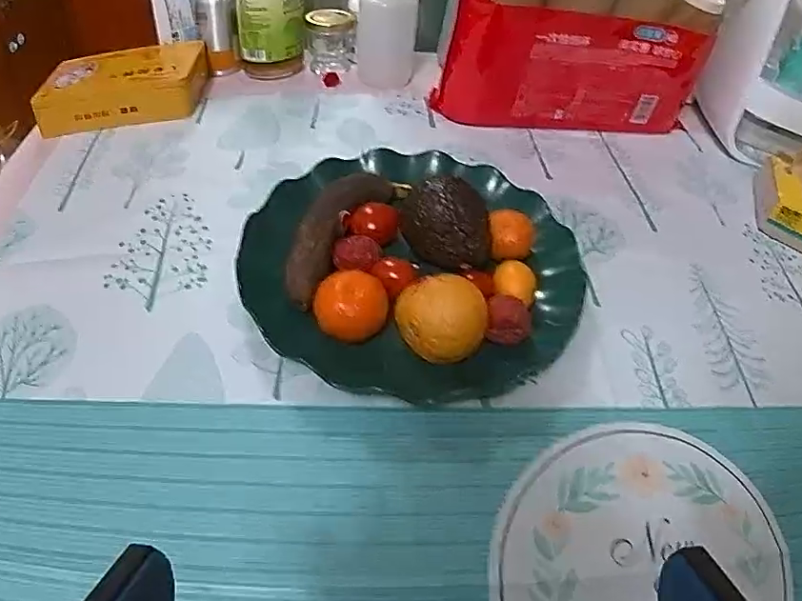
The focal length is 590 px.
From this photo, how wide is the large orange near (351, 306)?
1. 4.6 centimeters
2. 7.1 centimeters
1. 4.6 centimeters
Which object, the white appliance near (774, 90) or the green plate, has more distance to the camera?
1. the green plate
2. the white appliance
2. the white appliance
